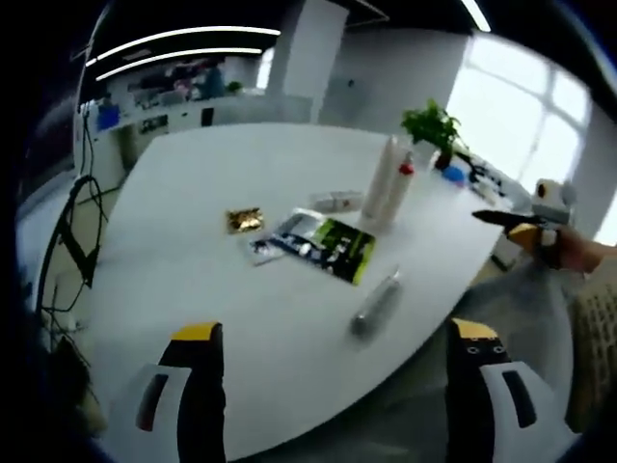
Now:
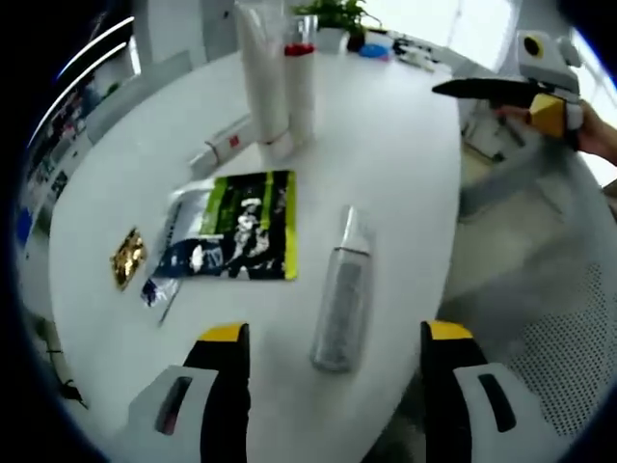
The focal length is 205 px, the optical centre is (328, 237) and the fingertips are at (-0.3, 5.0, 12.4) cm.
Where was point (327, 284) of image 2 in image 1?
[377, 291]
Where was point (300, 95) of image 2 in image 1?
[396, 198]
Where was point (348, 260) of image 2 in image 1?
[391, 283]
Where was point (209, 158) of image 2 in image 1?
[328, 203]
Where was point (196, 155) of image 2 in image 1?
[321, 197]
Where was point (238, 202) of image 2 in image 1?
[339, 236]
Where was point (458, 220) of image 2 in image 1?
[458, 305]
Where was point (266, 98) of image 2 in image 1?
[380, 192]
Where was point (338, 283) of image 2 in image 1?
[383, 290]
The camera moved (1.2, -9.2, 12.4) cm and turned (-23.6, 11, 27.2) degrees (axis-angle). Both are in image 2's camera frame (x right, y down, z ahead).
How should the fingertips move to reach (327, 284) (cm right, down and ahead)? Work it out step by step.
Match in image 1: (377, 291)
Lens distortion: small
Without the rotation = (377, 291) rotated by (23.6, -11, -27.2) degrees = (336, 189)
Shift in y = 189 - 284 = -95 px
Pixels from centre = 189 - 237 = -48 px
Depth = (focal length * move down - pixels from centre * move ahead) / shift = (205 * (-9.2) - (-48) * 12.4) / (-95) = (-1886 - (-595.2)) / (-95) = -1290.8 / (-95) = 13.6 cm
Right of the camera = (x - centre x) * depth / focal length = (327 - 328) * 13.6 / 205 = -0.1 cm
Down from the camera = (y - centre y) * depth / focal length = (284 - 237) * 13.6 / 205 = 3.1 cm
From the fingertips = (right, down, depth) - fingertips = (-0.1, 3.1, 13.6) - (-0.3, 5.0, 12.4) = (0.2, -1.9, 1.2) cm
Between the fingers? no
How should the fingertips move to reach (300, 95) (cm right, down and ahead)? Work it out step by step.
Match in image 1: (396, 198)
Lens distortion: too large to triangulate
Depth by eye ~ 18.0 cm
Right of the camera ~ -3.0 cm
Down from the camera ~ -15.3 cm
From the fingertips = (right, down, depth) - fingertips = (-3.0, -15.3, 18.0) - (-0.3, 5.0, 12.4) = (-2.7, -20.3, 5.6) cm
Between the fingers? no
